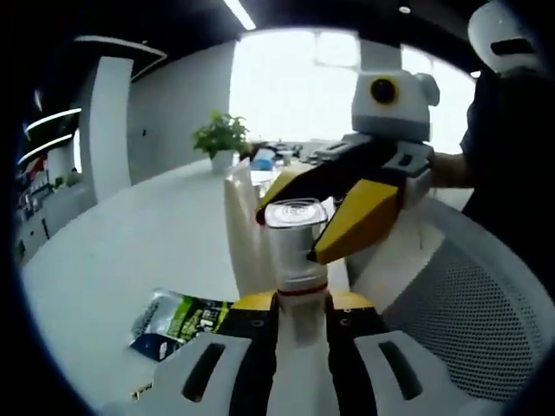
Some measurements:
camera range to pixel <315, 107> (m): 2.010
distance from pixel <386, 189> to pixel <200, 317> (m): 0.243
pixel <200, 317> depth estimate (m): 0.186
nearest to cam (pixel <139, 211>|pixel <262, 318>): pixel <262, 318>
